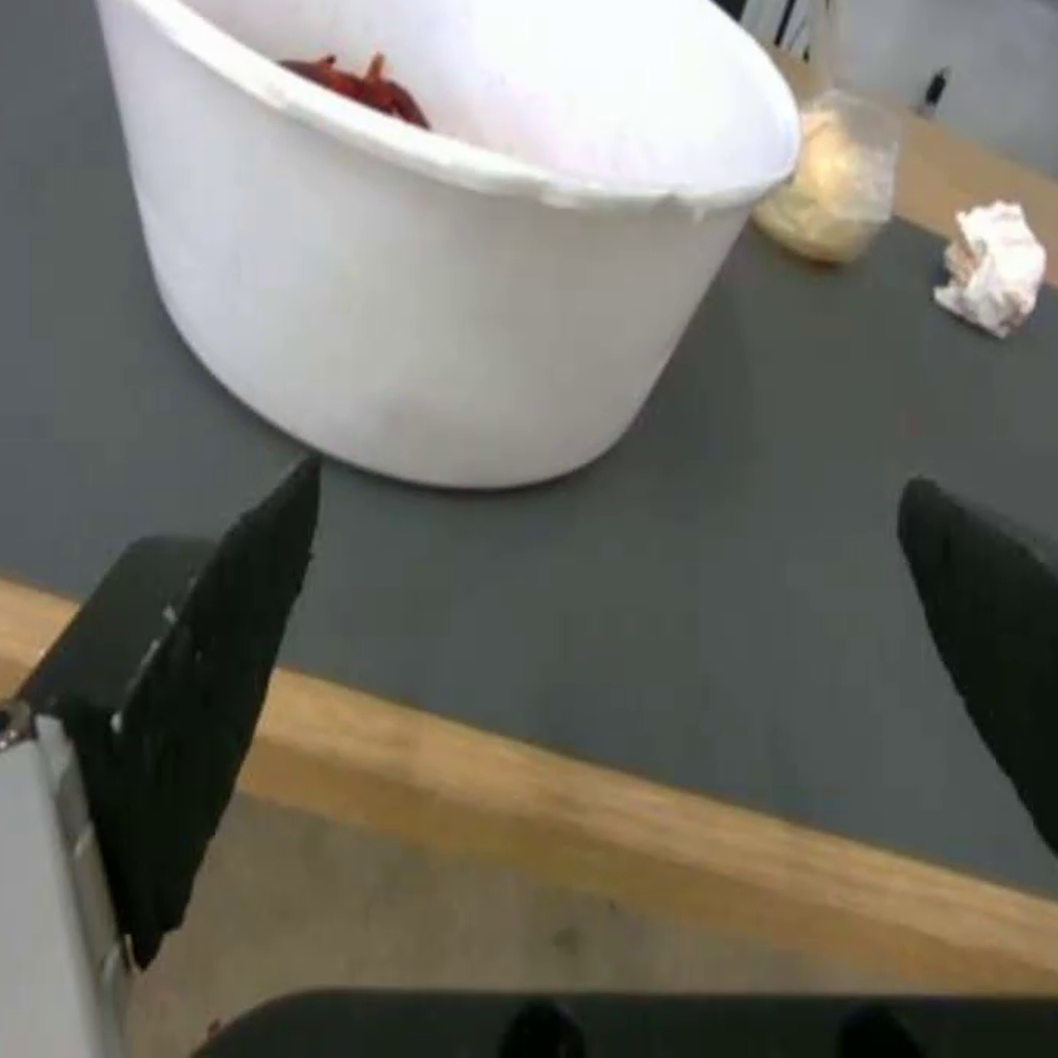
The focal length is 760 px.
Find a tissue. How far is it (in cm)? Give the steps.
Pixel: (996, 262)
Endpoints: (975, 325), (1012, 204)
Size in the image = √((1012 − 975)² + (325 − 204)²) = 127 px
Real size ≈ 7.0 cm
Distance from the camera = focal length × real size / size in the image = 760 × 7.0 / 127 = 41.9 cm
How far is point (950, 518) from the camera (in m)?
0.11
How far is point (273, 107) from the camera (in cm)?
15.2
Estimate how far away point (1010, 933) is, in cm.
20.6
